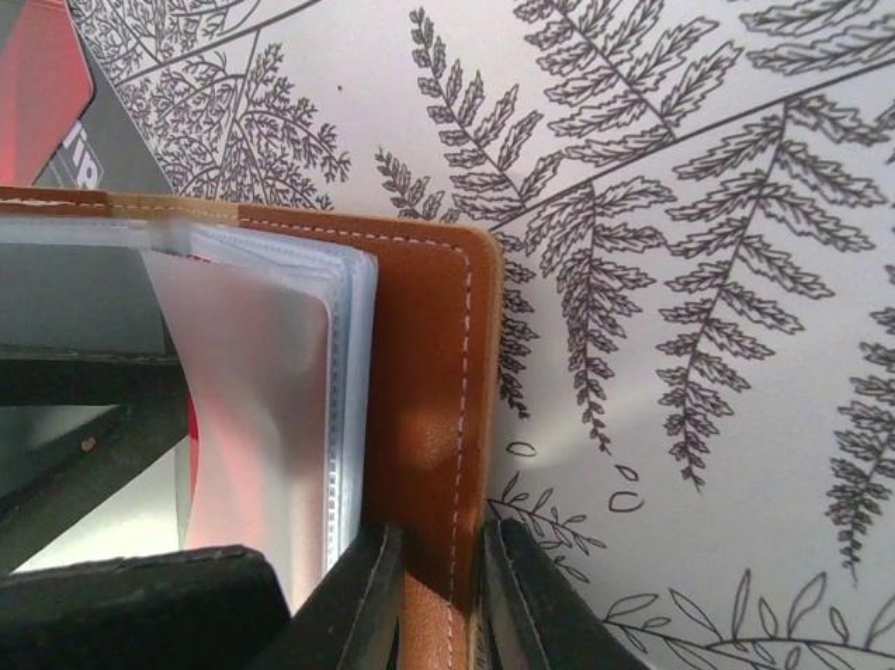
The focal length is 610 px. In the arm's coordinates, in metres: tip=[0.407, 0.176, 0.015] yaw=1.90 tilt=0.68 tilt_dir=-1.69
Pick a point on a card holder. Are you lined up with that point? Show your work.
Card holder: at (439, 294)
Spot straight below the gripper: (451, 552)
Gap right in the picture ≈ 0.002 m
Gap up in the picture ≈ 0.042 m
Picture right, in the arm's axes = (cos(yaw), sin(yaw)) = (cos(1.90), sin(1.90)) = (-0.323, 0.946)
Picture up, in the arm's axes = (-sin(yaw), cos(yaw)) = (-0.946, -0.323)
Move = gap right × picture right + gap up × picture up = 0.002 × (-0.323, 0.946) + 0.042 × (-0.946, -0.323) = (-0.040, -0.012) m
New position = tip + move = (0.407, 0.176) + (-0.040, -0.012) = (0.367, 0.164) m
Distance to move = √((-0.040)² + (-0.012)²) = 0.042 m
Lined up (within 0.02 m)? 0.042 ≥ 0.02, so no
